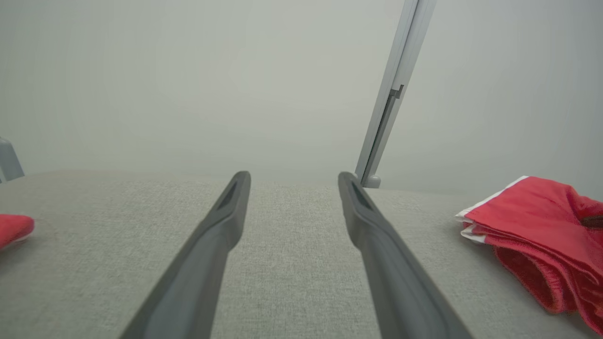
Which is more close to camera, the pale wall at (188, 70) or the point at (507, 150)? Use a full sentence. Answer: When the pale wall at (188, 70) and the point at (507, 150) are compared by distance to the camera, the closer is the pale wall at (188, 70).
